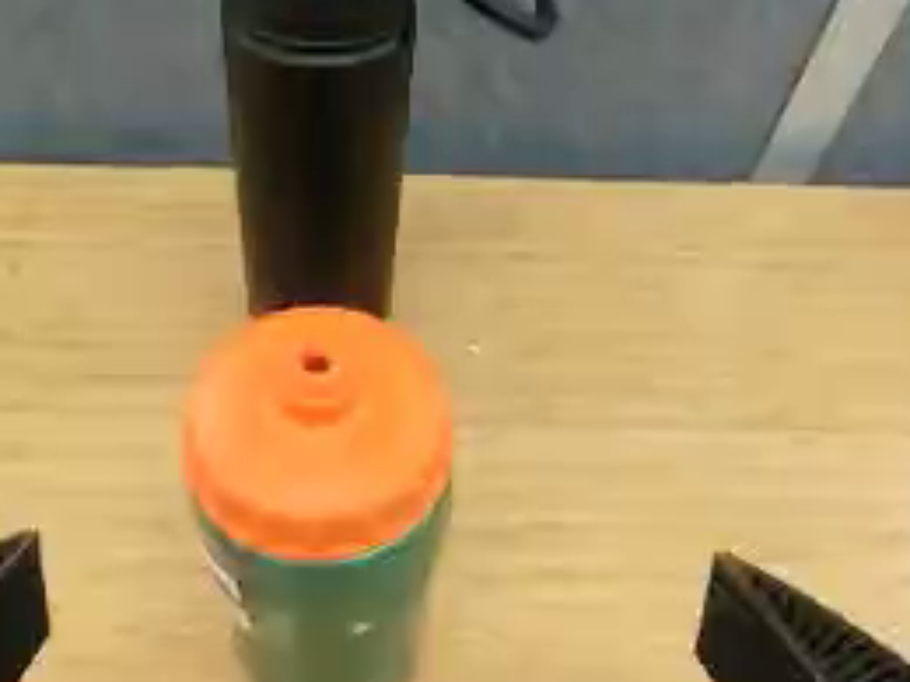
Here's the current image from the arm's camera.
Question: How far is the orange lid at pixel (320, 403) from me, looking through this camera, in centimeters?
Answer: 19.4

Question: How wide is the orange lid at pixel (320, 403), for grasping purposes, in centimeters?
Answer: 6.5

